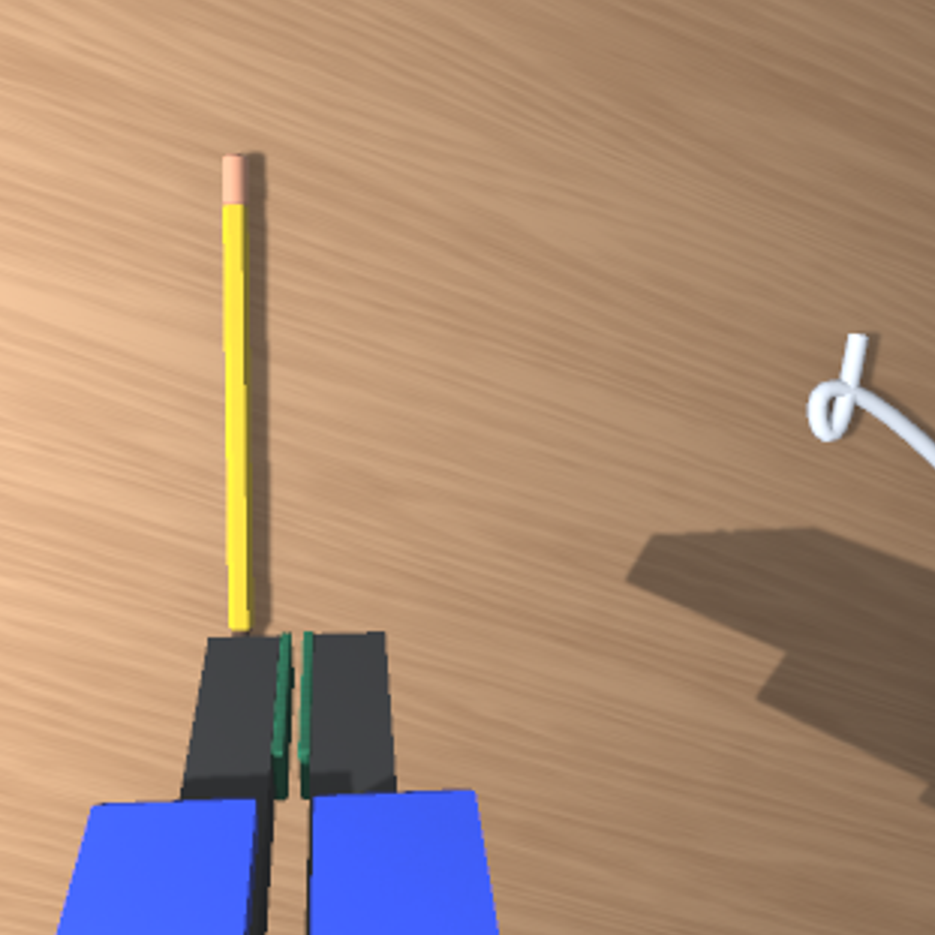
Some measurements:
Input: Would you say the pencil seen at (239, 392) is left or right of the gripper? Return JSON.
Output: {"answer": "left"}
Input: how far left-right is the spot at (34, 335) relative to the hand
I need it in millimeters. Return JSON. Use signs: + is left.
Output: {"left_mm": 79}
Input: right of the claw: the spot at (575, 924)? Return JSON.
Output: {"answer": true}
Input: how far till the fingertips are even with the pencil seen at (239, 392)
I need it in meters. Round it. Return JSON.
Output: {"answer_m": 0.10}
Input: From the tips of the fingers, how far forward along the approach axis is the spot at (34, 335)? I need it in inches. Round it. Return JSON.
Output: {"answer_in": 4}
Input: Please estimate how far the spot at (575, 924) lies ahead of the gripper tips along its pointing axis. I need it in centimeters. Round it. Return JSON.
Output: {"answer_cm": 3}
